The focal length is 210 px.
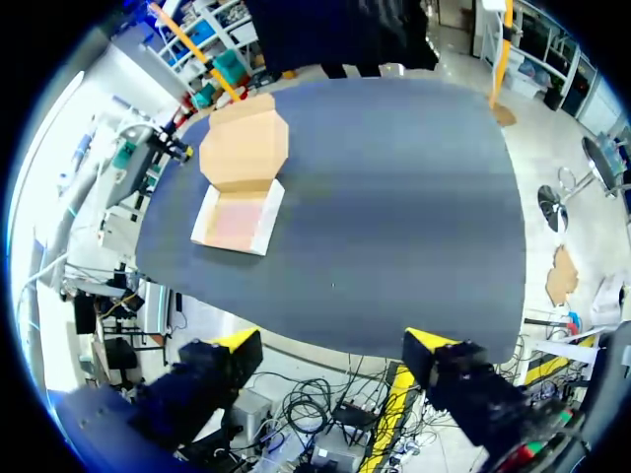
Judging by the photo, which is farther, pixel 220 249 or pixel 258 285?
pixel 220 249

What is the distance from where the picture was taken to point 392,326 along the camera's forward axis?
0.958ft

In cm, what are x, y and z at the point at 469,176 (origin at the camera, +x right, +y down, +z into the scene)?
(26.7, -14.5, 30.9)

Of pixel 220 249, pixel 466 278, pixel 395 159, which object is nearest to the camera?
pixel 466 278

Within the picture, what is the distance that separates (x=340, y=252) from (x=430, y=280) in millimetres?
153

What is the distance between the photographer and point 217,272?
0.41 metres

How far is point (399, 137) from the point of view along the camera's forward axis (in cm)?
36.6

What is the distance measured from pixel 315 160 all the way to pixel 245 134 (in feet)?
0.52

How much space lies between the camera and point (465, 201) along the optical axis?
0.991 ft

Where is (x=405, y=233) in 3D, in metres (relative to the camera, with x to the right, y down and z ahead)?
(0.124, -0.032, 0.320)

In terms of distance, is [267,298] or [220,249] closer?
[267,298]

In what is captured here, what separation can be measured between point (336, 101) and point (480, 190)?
16.41 inches

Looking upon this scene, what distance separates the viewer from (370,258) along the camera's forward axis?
0.33m

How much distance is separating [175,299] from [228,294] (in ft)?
5.25

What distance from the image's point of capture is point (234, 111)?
1.072ft

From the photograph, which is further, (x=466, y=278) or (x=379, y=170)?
(x=379, y=170)

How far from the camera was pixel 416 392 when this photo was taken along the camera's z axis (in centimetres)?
82.6

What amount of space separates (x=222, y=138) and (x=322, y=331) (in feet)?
1.46

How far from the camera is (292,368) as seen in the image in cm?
95.6

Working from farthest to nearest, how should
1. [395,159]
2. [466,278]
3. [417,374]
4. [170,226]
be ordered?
[170,226], [395,159], [466,278], [417,374]

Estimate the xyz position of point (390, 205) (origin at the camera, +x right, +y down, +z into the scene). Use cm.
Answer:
(10.5, -8.1, 33.8)

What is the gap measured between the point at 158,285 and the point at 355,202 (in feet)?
5.78

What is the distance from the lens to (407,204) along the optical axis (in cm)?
33.0
